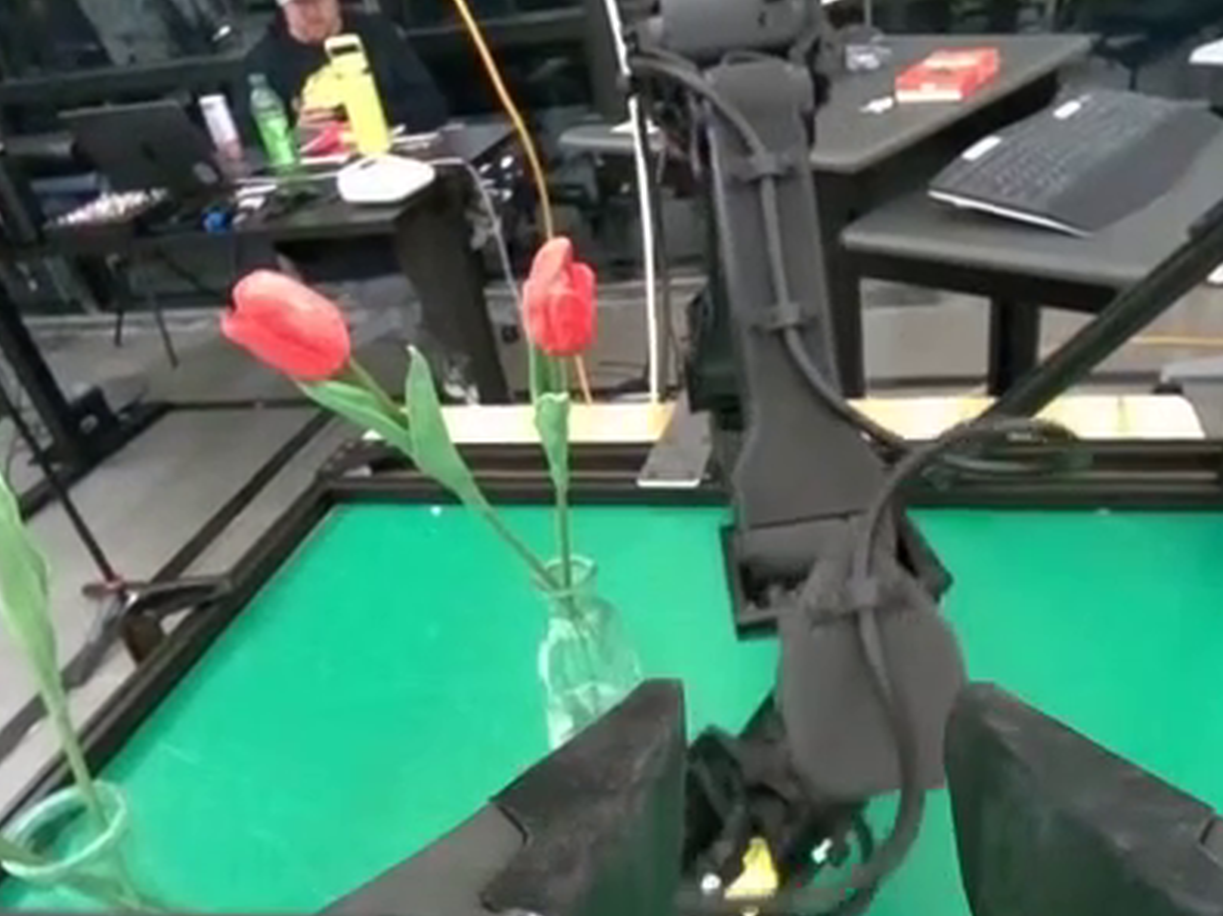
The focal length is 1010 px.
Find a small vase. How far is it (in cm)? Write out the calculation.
Location: (589, 666)
Endpoints: (540, 656), (629, 644)
Size in the image = √((629 − 540)² + (656 − 644)²) = 90 px
Actual size ≈ 5.1 cm
Distance from the camera = focal length × actual size / size in the image = 1010 × 5.1 / 90 = 57.2 cm
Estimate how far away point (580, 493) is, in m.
0.815
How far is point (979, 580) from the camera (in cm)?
67.6
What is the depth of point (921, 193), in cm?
111.4
